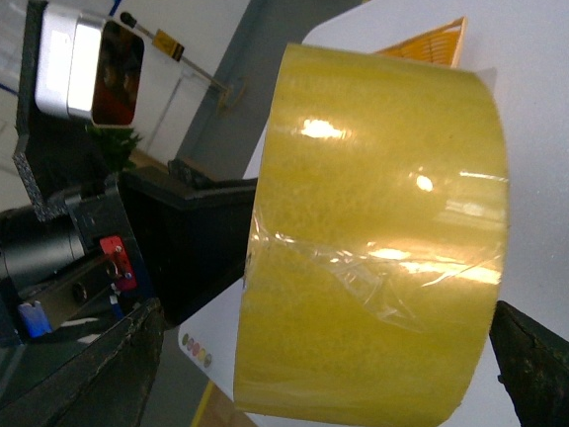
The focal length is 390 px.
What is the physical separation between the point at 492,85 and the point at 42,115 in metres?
0.503

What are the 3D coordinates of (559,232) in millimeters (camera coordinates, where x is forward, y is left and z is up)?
(361, -260, -18)

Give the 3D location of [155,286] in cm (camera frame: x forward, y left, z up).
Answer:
(14.4, 4.7, -2.7)

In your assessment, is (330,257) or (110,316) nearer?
(330,257)

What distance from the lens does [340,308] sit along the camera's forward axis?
78 mm

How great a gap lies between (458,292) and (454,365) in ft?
0.053

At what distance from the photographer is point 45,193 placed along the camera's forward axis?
0.471 ft

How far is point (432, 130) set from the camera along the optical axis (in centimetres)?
8.1

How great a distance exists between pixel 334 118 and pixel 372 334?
0.147 ft

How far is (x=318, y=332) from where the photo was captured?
79mm

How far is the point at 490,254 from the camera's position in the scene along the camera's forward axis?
0.250 ft

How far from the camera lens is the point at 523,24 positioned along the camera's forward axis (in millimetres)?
489

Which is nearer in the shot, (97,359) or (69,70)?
(97,359)

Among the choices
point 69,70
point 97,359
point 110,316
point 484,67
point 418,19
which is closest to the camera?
point 97,359

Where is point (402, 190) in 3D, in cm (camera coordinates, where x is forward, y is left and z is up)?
(7.8, -2.4, 0.5)

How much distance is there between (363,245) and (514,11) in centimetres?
58.3

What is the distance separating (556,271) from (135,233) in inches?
14.55

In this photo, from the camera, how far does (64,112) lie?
13.0cm

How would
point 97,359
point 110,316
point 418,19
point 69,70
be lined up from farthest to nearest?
point 418,19, point 110,316, point 69,70, point 97,359

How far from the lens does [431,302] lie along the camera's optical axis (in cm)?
7.7

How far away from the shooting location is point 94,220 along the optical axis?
0.450 ft

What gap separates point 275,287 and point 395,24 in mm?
736

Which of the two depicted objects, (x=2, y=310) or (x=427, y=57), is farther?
(x=427, y=57)
